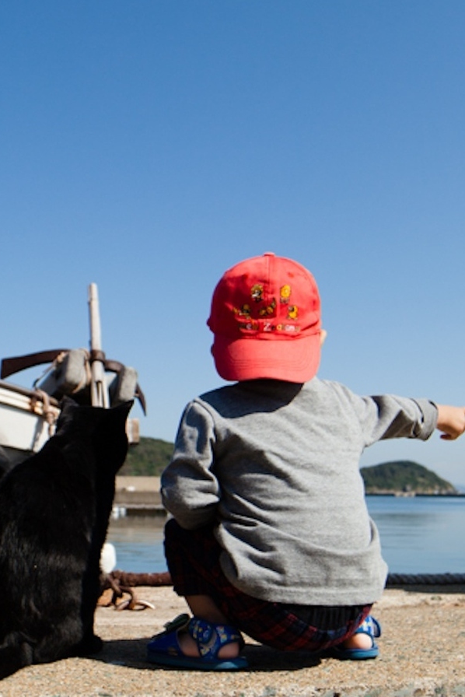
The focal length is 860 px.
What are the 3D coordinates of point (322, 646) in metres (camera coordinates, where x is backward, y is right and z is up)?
(-2.66, 0.27, -0.89)

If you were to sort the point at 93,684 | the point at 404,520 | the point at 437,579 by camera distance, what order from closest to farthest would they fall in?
1. the point at 93,684
2. the point at 437,579
3. the point at 404,520

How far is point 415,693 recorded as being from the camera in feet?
7.54

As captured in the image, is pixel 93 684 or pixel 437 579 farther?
pixel 437 579

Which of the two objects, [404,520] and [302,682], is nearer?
[302,682]

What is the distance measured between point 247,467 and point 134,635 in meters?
1.33

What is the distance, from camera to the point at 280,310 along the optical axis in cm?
270

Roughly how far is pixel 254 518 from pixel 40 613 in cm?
73

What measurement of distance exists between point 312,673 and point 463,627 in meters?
1.34

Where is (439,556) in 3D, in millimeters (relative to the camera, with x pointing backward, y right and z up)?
(-12499, 2925, -2932)

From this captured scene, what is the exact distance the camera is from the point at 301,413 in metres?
2.73

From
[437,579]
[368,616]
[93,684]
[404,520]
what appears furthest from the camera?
[404,520]

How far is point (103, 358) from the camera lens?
8331mm

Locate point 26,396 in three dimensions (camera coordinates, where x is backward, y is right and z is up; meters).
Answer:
(-9.43, -2.28, -0.53)

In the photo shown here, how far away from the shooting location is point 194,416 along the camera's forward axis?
265 cm

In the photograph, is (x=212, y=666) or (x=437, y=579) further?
(x=437, y=579)

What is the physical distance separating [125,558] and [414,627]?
7929 mm

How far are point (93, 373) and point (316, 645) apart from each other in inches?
230

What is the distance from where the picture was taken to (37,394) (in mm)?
9479

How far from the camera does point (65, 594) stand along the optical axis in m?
2.73

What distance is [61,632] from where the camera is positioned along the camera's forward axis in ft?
8.94

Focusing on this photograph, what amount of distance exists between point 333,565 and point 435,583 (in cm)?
343

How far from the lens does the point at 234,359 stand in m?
2.68
